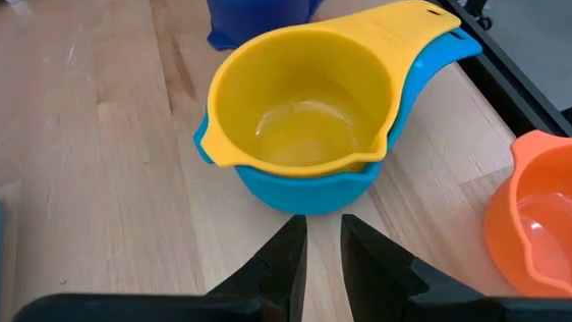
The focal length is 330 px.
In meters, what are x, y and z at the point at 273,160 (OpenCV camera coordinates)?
(-0.007, 0.000, 0.178)

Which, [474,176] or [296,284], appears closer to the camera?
[296,284]

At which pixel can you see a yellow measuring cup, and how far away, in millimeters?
[303, 104], 188 millimeters

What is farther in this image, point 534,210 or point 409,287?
point 534,210

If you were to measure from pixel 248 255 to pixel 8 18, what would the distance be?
0.29 metres

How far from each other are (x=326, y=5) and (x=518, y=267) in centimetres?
21.5

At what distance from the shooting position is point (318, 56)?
0.17 meters

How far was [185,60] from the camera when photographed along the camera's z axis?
23.6cm

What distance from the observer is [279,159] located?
0.588ft

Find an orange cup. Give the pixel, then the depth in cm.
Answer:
(559, 217), 15.4 cm

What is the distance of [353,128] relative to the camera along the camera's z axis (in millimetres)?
181

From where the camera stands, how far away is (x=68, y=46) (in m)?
0.25

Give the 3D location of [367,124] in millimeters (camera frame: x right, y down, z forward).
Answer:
(42, -18, 169)

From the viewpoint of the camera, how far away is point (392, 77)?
13.8 centimetres

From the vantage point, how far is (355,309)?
8.7 centimetres

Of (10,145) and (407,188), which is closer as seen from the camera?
(407,188)

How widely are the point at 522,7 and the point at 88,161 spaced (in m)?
1.77

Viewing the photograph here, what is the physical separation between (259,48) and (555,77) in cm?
145.3

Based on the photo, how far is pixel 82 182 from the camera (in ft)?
0.63
